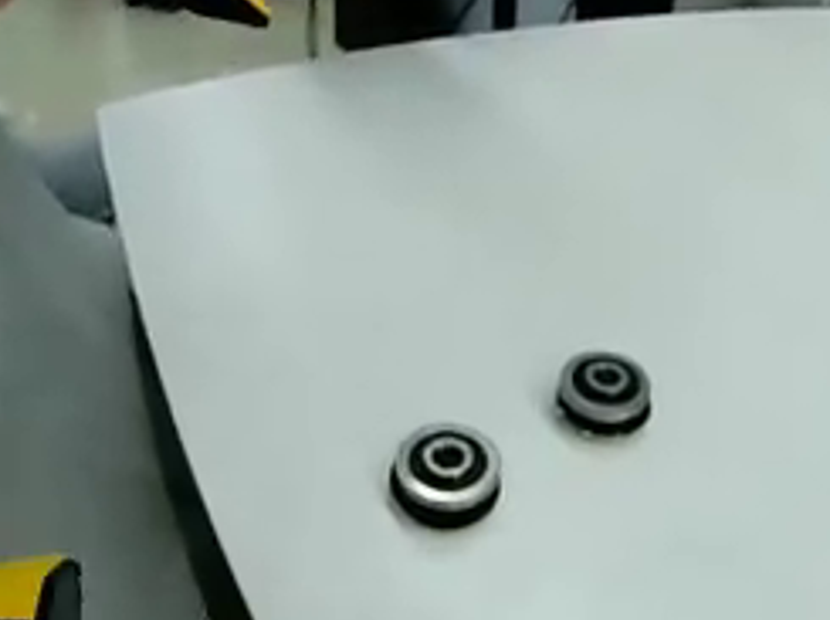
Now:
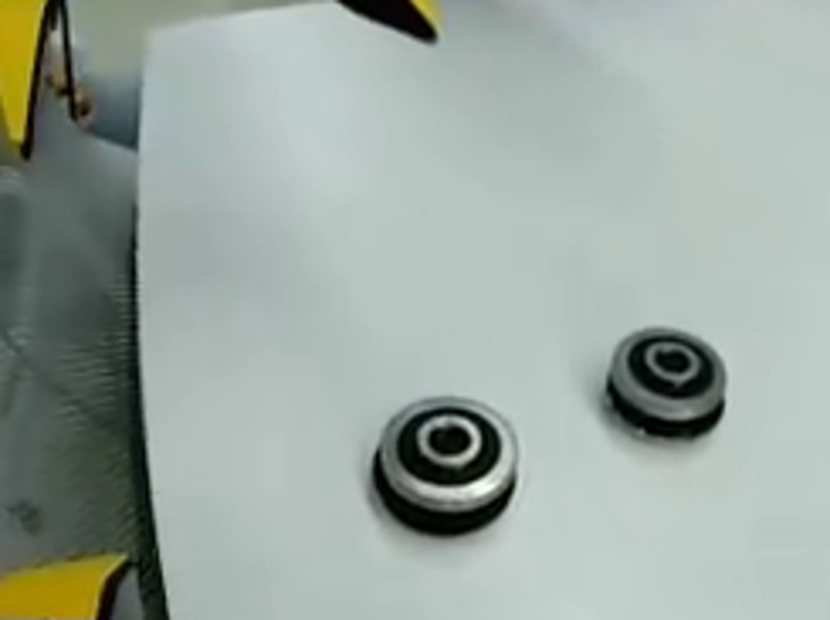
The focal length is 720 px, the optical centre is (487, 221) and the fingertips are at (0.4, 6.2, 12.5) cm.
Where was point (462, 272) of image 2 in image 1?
[423, 315]
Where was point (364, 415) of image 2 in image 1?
[373, 437]
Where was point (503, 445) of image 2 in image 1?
[488, 456]
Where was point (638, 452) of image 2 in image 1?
[588, 450]
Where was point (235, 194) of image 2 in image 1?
[216, 265]
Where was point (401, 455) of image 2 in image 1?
[412, 470]
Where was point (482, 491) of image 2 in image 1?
[477, 493]
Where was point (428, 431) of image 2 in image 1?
[431, 451]
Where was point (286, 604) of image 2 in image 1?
[342, 596]
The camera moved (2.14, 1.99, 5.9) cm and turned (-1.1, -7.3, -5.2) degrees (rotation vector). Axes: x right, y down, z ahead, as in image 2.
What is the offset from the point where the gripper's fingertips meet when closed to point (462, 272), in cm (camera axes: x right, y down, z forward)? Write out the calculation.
Match in image 1: (423, 315)
Lens distortion: small
Without the rotation = (423, 315) rotated by (1.1, 7.3, 5.2) degrees = (507, 299)
Disparity in x = 507 - 462 = 45 px
Pixels from centre = 507 - 487 = 20 px
Depth = (focal length * move right - pixels from centre * move ahead) / disparity = (720 * 2.14 - 20 * 5.9) / 45 = (1540.8 - 118) / 45 = 1422.8 / 45 = 31.6 cm
Right of the camera = (x - centre x) * depth / focal length = (462 - 487) * 31.6 / 720 = -1.1 cm
Down from the camera = (y - centre y) * depth / focal length = (272 - 221) * 31.6 / 720 = 2.2 cm
From the fingertips = (right, down, depth) - fingertips = (-1.1, 2.2, 31.6) - (0.4, 6.2, 12.5) = (-1.5, -4.0, 19.1) cm
Between the fingers? no
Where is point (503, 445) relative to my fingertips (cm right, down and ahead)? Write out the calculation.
Match in image 1: (488, 456)
Lens distortion: small
Without the rotation = (488, 456) rotated by (1.1, 7.3, 5.2) degrees = (559, 446)
Disparity in x = 559 - 503 = 56 px
Pixels from centre = 559 - 487 = 72 px
Depth = (focal length * move right - pixels from centre * move ahead) / disparity = (720 * 2.14 - 72 * 5.9) / 56 = (1540.8 - 424.8) / 56 = 1116 / 56 = 19.9 cm
Right of the camera: about 0.5 cm
Down from the camera: about 6.5 cm
From the fingertips = (right, down, depth) - fingertips = (0.5, 6.5, 19.9) - (0.4, 6.2, 12.5) = (0.1, 0.3, 7.4) cm
Between the fingers? no
